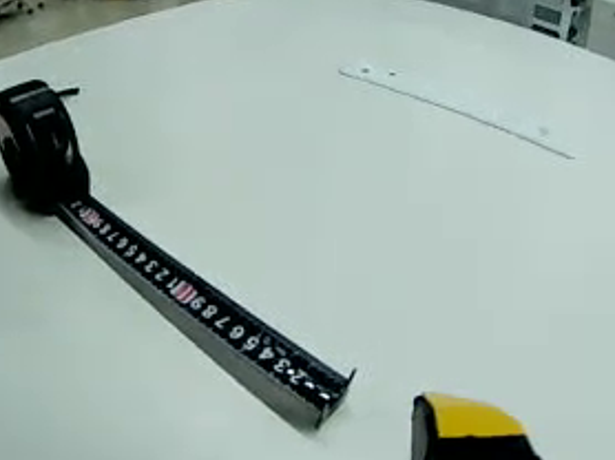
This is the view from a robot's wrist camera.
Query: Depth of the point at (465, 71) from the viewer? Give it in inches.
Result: 23.7 in
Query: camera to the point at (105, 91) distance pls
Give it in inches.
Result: 18.6 in
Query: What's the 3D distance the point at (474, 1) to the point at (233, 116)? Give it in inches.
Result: 34.4 in
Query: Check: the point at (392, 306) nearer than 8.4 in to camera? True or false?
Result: false
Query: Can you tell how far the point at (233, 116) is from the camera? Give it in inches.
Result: 17.4 in
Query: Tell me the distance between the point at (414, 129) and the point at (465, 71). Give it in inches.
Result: 8.8 in
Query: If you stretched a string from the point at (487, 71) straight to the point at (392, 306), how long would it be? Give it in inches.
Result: 19.0 in
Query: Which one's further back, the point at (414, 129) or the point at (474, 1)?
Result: the point at (474, 1)
